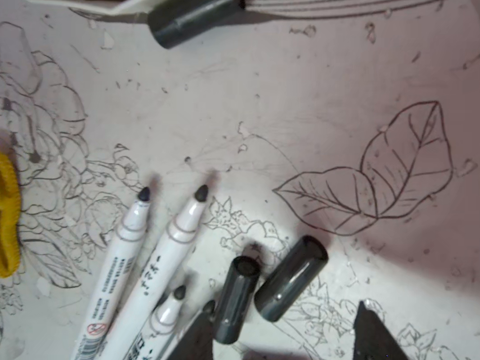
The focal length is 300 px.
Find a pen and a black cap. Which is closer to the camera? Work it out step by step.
Pen: pixel (125, 245), depth: about 13.7 cm
Black cap: pixel (305, 260), depth: about 11.4 cm
Depths: 11.4 < 13.7
Closer to the camera: black cap
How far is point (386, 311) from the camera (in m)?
0.119
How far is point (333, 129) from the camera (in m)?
0.111
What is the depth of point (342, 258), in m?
0.120
